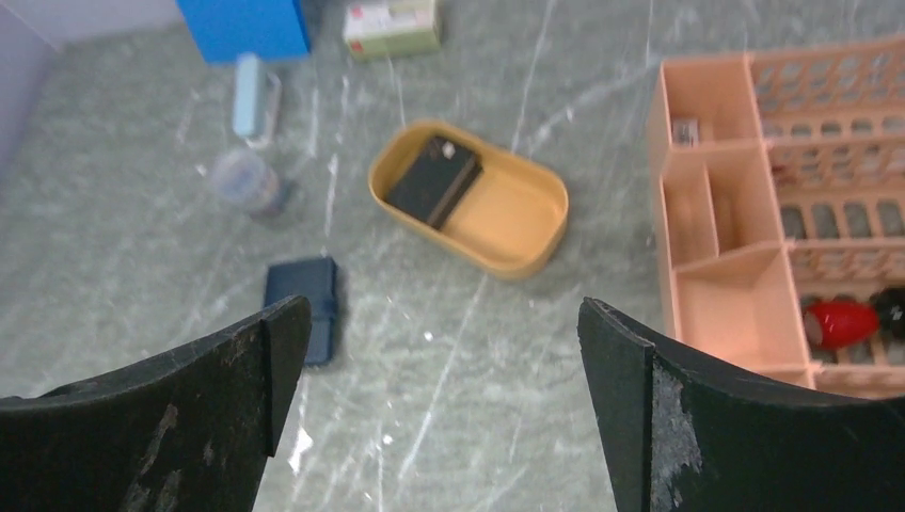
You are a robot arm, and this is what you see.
The gap from the gripper tips to the organizer seen at (777, 123) is around 425mm.
The side-to-side move that centers the gripper on the tray seen at (504, 228) is 46mm to the right.
Moving straight along its axis, the tool tip reaches the level of the tray seen at (504, 228) after 222mm.
